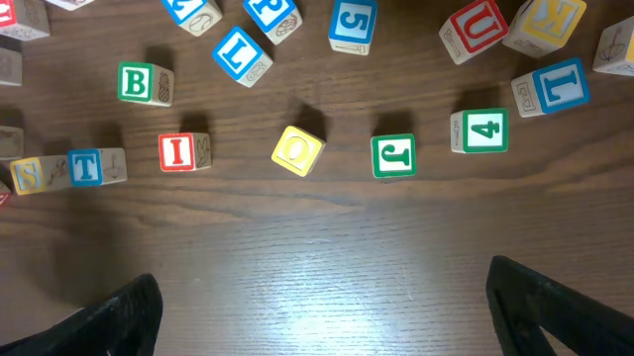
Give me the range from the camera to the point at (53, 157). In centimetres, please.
approx. 28.2cm

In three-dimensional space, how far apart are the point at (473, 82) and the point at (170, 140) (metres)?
approx. 0.240m

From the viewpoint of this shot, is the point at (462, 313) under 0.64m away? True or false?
true

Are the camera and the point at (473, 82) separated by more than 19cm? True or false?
true

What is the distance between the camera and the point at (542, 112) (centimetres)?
approx. 21.6cm

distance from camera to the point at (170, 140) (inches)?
approx. 9.9in

